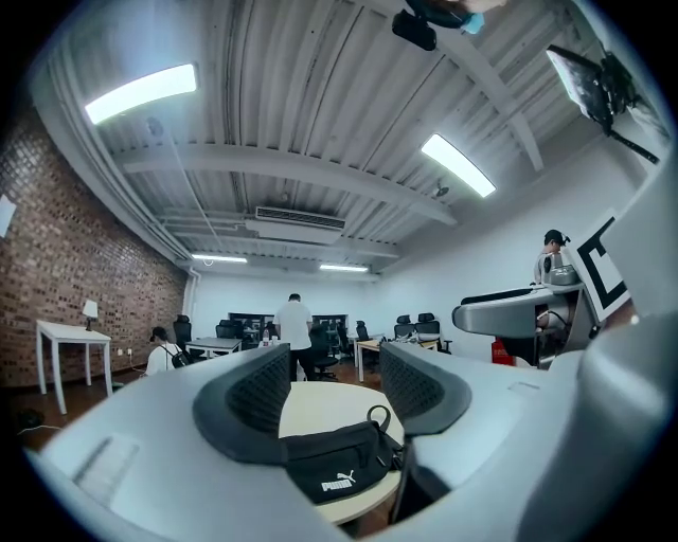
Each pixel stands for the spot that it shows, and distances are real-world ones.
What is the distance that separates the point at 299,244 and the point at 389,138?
2.359 meters

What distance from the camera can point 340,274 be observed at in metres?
4.669

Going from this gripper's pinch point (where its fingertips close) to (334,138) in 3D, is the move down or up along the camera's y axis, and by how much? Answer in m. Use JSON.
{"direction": "up", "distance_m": 1.467}

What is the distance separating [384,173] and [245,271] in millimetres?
3792

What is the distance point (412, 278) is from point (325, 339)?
2453 millimetres

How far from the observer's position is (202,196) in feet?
6.339

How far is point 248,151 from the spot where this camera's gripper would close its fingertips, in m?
2.077

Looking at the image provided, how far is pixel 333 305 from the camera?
488.4cm

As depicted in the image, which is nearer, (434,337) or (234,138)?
(234,138)

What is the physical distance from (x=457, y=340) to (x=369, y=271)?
3231 millimetres

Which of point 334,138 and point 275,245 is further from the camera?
point 275,245

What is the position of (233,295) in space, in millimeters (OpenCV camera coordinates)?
(-2934, 785, 3953)

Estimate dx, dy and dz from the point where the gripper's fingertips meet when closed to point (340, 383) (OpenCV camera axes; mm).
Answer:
(4, 752, 855)

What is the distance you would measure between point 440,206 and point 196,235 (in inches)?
172.89

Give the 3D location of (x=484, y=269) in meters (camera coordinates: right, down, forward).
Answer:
(2.411, 0.027, 2.105)

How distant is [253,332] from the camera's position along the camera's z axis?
3967 millimetres

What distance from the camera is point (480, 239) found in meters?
2.175

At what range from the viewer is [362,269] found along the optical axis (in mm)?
4065

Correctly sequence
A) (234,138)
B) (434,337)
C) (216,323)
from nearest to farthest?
1. (234,138)
2. (434,337)
3. (216,323)

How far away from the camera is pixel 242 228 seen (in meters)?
2.683

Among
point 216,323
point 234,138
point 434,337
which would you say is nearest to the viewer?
point 234,138

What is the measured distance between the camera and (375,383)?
243.6cm

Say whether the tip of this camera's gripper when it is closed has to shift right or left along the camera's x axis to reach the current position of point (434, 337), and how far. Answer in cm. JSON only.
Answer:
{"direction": "right", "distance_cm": 140.8}

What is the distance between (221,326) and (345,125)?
4644 millimetres

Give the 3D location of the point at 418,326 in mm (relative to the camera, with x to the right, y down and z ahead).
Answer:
(1576, 1161, 2850)

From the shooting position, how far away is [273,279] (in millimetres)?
4466

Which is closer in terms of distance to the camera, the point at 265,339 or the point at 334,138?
the point at 334,138
